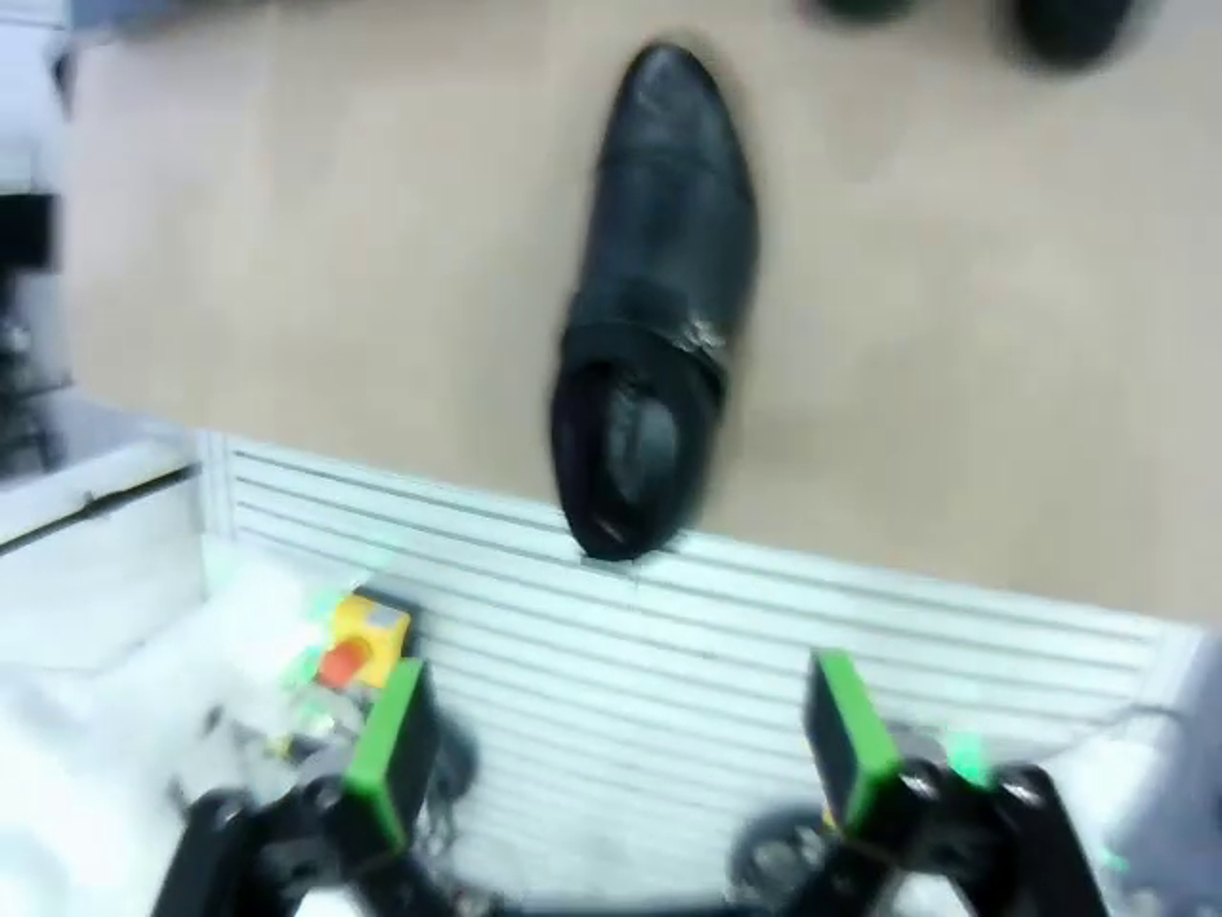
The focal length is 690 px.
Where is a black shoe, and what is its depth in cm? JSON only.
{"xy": [673, 243], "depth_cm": 30.1}
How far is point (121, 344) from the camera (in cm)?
51.7
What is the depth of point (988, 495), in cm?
35.0
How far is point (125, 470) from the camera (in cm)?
162.3
